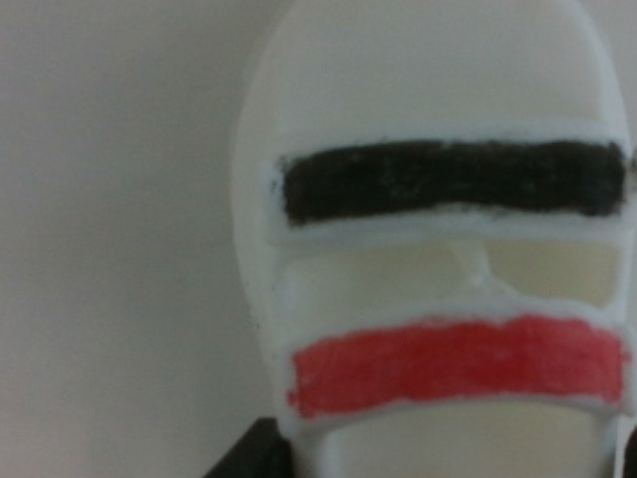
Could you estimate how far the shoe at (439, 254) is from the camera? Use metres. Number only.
0.094
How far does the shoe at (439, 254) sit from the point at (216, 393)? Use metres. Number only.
0.070
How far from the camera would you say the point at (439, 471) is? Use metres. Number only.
0.094
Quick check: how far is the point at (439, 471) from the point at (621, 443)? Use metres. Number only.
0.084
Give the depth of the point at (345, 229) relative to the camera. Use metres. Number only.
0.097
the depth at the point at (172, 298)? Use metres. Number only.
0.146
